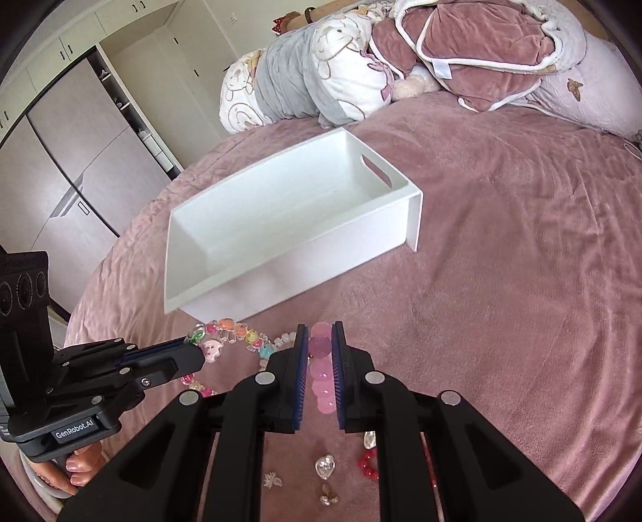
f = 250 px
From the viewpoint of this photo, the surface at (437, 176) is 36 cm away.
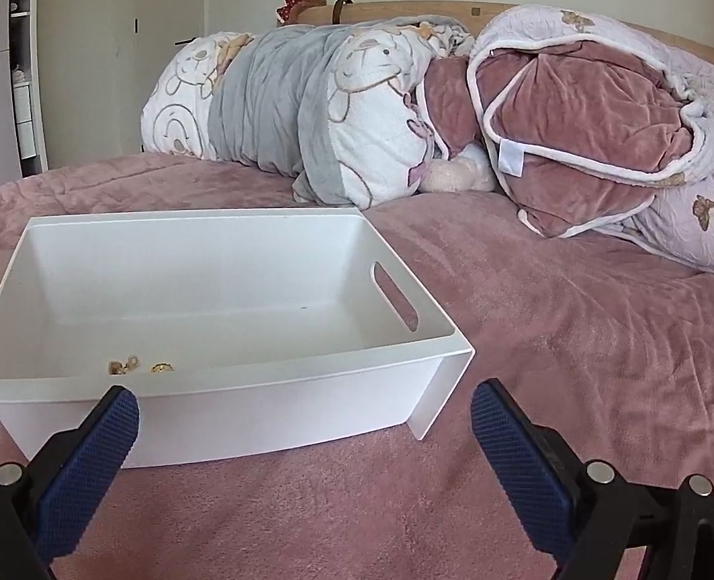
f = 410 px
From the viewpoint of this photo, the surface at (544, 100) is 63 cm away.
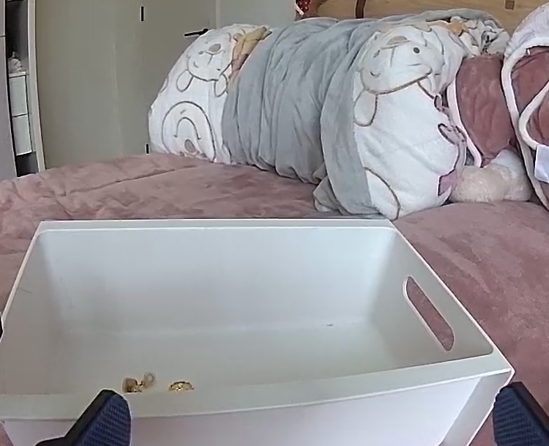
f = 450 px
From the viewpoint of this photo, the surface at (540, 254) is 56 cm away.
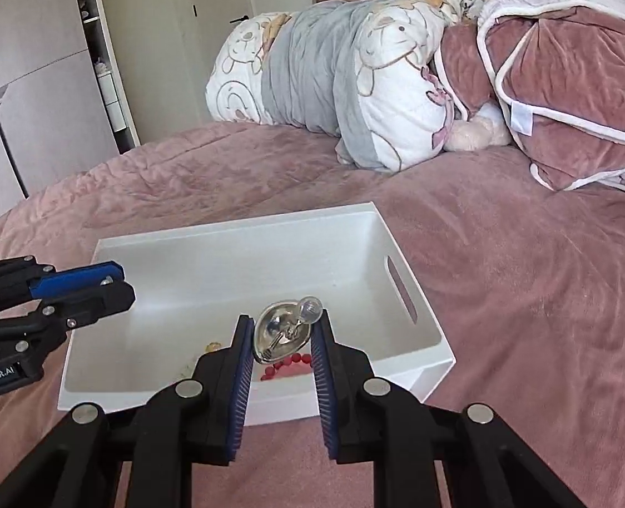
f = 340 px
From the viewpoint of this photo, the surface at (65, 185) is 83 cm away.
